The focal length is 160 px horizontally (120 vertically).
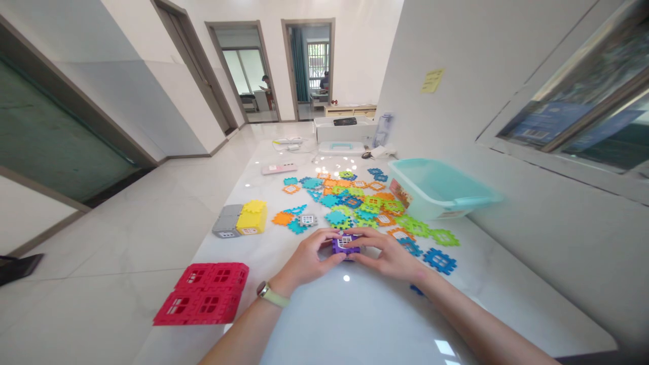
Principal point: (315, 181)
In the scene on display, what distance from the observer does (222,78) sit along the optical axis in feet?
9.596

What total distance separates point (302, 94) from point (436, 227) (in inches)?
288.13

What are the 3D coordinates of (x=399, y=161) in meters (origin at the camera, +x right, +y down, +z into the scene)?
(0.275, -0.087, 0.514)

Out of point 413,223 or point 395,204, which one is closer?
point 413,223

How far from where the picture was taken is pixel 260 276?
1.070 feet

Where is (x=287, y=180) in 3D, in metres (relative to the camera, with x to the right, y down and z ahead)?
(-0.110, -0.006, 0.614)

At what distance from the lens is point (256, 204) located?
0.434m

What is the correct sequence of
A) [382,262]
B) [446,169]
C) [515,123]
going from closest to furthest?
[382,262], [515,123], [446,169]

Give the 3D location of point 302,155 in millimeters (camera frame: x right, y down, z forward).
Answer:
(-70, -173, 800)

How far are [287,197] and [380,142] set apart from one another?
0.604 meters

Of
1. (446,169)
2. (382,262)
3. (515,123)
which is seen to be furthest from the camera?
(446,169)

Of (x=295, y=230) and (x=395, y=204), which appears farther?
(x=395, y=204)

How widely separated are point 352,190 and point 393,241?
284 mm

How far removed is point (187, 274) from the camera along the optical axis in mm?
291

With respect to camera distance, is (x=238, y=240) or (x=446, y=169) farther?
(x=446, y=169)

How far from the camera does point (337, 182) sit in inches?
23.30

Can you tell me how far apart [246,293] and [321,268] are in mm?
162

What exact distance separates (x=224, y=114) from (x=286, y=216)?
3655 millimetres

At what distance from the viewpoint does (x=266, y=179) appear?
625 millimetres

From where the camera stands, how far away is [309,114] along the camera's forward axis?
597.3cm

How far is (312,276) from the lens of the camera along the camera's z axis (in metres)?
0.273

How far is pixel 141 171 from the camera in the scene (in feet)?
7.782

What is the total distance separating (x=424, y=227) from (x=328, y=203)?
26.5cm
